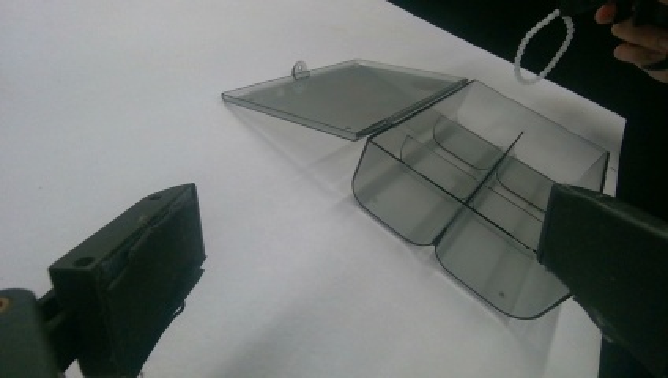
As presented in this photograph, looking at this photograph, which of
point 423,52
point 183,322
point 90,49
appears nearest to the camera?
point 183,322

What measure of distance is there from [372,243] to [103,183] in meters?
0.146

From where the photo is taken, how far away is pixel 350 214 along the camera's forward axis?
0.206m

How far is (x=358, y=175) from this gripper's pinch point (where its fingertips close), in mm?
98

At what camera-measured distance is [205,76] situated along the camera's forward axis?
0.915 feet

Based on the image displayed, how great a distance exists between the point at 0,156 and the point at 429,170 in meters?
0.257

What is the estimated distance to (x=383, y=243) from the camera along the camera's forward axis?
0.196 metres

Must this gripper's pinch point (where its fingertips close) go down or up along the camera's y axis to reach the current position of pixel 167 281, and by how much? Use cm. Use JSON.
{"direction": "down", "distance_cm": 1.8}

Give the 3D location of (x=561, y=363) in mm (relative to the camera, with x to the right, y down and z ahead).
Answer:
(113, 87, 169)

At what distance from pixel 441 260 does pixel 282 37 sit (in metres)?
0.307

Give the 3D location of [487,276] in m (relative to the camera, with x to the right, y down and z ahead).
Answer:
(0.088, 0.050, 0.195)

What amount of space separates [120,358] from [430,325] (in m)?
0.140

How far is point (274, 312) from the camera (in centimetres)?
14.9

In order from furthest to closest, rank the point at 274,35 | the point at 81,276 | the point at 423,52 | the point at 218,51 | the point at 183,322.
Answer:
the point at 423,52, the point at 274,35, the point at 218,51, the point at 183,322, the point at 81,276

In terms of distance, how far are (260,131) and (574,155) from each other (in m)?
0.257

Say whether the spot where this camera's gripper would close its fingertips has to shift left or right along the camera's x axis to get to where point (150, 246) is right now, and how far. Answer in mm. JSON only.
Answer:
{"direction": "left", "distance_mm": 47}

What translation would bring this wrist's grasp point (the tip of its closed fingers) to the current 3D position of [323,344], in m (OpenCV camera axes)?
(-0.014, 0.064, 0.033)

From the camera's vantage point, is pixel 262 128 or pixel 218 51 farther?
pixel 218 51

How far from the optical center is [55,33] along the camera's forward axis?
0.265m

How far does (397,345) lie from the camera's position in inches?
6.01

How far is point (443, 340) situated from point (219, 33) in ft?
1.112

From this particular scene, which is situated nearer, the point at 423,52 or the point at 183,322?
the point at 183,322

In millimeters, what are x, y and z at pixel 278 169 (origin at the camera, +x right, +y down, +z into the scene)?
(-36, -13, 219)

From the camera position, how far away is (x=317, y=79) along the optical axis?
326mm

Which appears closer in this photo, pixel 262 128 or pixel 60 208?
pixel 60 208

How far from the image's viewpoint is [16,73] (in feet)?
0.722

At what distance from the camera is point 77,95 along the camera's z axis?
0.221 m
